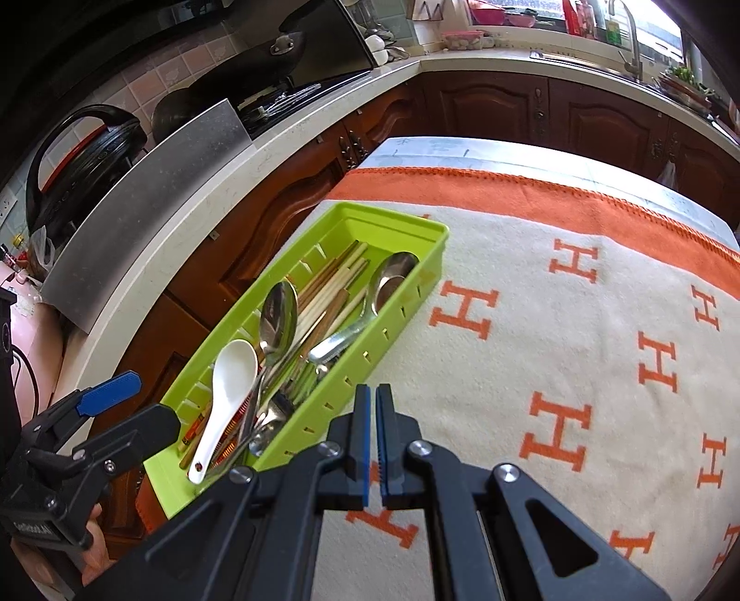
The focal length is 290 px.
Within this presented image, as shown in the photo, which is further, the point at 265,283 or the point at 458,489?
the point at 265,283

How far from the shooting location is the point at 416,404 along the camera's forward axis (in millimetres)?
178

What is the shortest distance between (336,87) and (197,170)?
0.359 metres

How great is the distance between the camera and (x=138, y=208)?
0.233 m

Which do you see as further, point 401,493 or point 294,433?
point 294,433

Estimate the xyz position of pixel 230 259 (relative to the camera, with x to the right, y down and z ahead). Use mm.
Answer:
(-189, -79, 340)

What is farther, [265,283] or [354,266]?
[354,266]

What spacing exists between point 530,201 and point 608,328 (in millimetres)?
161

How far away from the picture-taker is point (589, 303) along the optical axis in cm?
17.5

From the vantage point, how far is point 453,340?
195 millimetres

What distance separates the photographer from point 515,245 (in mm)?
224

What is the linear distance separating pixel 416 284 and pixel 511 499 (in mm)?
152

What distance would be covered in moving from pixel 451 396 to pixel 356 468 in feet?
0.378

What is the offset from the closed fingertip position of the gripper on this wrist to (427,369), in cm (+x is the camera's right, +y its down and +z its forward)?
(3.7, -0.1, 6.0)

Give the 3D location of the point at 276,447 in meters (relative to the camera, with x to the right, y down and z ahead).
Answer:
(-0.053, 0.072, 0.140)

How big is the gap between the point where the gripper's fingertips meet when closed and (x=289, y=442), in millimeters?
65

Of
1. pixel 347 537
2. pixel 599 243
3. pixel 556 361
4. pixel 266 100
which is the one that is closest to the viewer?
pixel 347 537

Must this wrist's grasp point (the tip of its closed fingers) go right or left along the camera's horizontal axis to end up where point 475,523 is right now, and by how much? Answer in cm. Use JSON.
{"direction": "right", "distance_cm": 2.2}

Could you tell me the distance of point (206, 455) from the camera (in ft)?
0.561

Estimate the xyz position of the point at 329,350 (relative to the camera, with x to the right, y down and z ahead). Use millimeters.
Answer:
(-25, 19, 169)

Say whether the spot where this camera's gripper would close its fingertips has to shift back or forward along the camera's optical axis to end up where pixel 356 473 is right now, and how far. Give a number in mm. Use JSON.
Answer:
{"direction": "back", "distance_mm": 57}

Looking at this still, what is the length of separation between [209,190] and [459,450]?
0.358 m

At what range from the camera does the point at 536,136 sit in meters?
0.553

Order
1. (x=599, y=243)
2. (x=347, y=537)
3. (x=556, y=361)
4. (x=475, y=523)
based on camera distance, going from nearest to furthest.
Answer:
(x=475, y=523), (x=347, y=537), (x=556, y=361), (x=599, y=243)

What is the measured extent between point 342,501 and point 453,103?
2.904 ft

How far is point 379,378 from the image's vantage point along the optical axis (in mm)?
196

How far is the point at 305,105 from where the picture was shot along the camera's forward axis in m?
0.401
